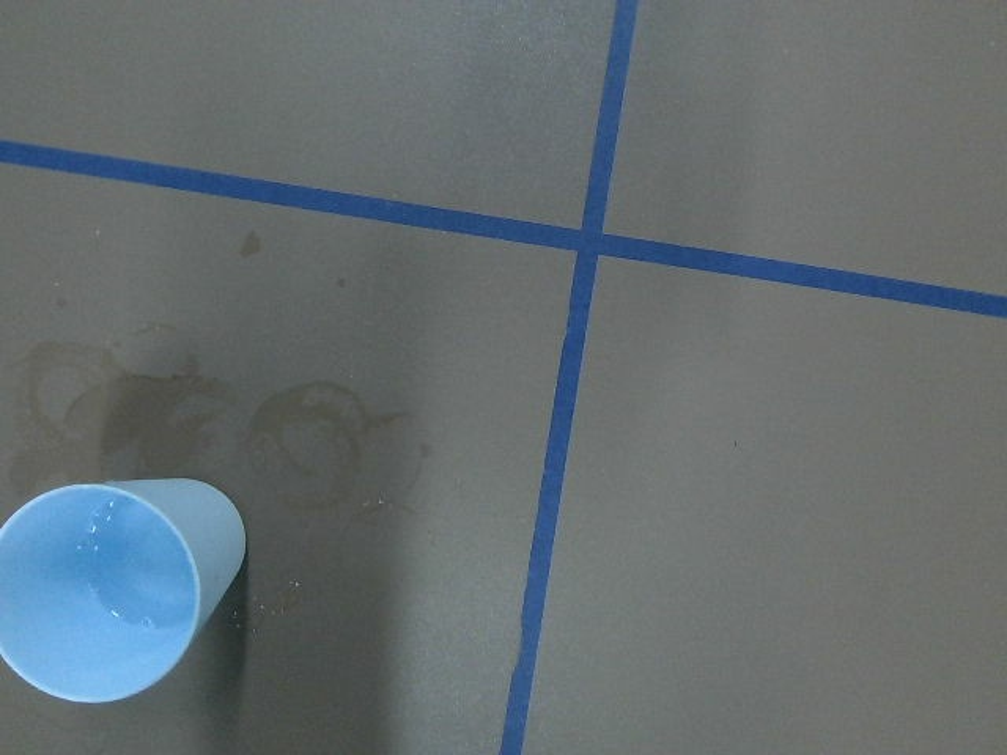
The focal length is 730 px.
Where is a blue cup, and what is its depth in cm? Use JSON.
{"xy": [117, 570], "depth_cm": 32.0}
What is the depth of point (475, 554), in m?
0.34
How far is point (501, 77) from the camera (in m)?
0.34
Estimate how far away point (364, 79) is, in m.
0.33
